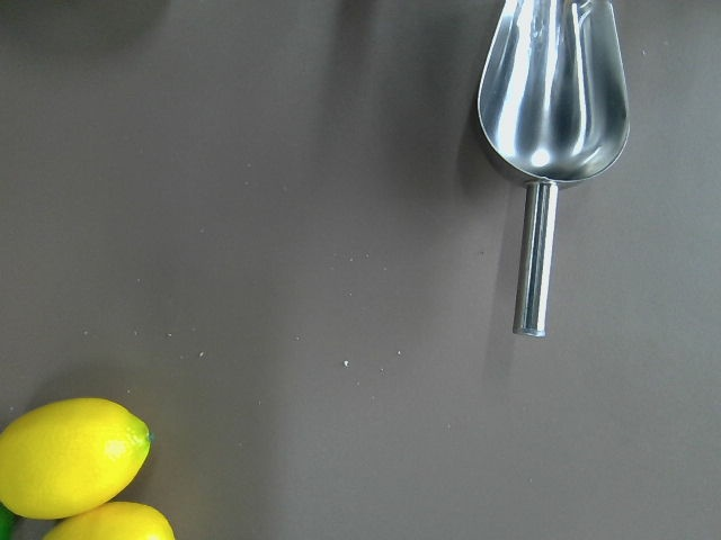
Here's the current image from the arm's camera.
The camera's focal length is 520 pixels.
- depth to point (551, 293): 36.6 centimeters
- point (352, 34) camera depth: 35.8 centimeters
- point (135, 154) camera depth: 35.1 centimeters
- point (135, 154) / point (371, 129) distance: 16.0 centimeters
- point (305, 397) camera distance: 35.6 centimeters
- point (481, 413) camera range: 36.3 centimeters
